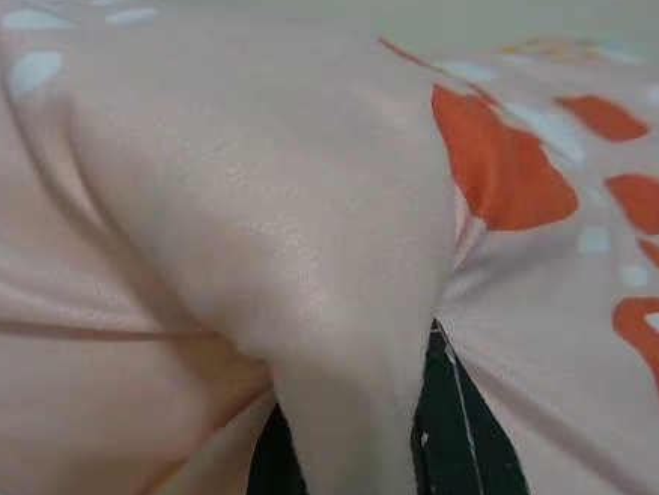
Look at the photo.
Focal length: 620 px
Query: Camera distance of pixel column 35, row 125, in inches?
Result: Around 4.2 in.
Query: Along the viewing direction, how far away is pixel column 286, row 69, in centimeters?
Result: Around 12.0 cm.
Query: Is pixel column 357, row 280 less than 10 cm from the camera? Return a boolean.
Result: True
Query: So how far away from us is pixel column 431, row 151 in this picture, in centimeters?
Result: Around 9.6 cm.
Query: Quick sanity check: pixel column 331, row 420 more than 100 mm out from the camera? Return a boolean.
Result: False
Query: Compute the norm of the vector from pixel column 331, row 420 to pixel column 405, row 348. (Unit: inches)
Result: Around 0.5 in.
